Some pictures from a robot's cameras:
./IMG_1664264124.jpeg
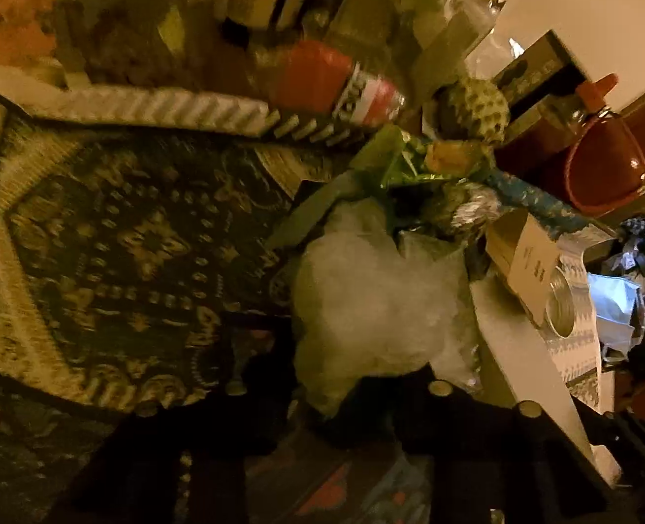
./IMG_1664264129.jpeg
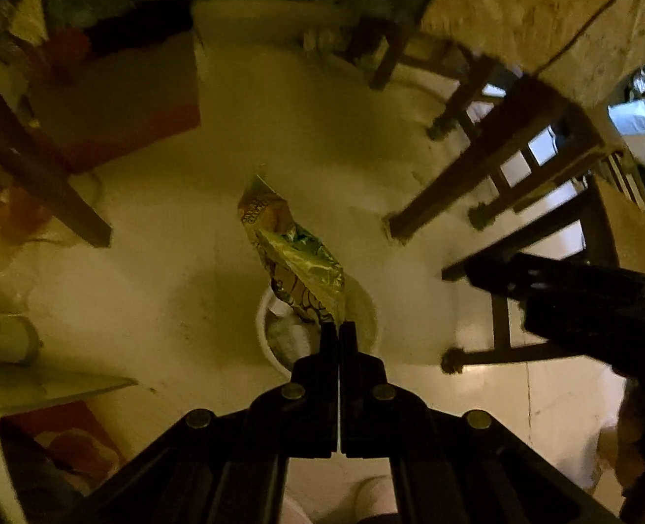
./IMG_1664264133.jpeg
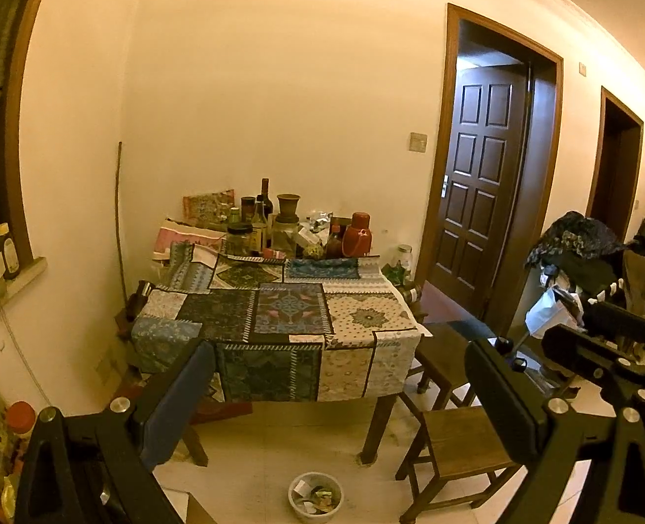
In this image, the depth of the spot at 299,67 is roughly 105.8 cm.
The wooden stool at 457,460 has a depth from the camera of 62.2 cm.
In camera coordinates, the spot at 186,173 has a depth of 116.3 cm.
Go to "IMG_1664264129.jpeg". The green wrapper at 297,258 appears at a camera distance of 11.3 cm.
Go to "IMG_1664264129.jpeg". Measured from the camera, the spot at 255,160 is 60.5 cm away.
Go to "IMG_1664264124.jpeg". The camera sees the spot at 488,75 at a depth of 28.9 cm.
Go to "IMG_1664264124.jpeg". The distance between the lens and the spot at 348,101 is 14.8 cm.
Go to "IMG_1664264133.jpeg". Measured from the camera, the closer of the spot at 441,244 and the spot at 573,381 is the spot at 573,381.
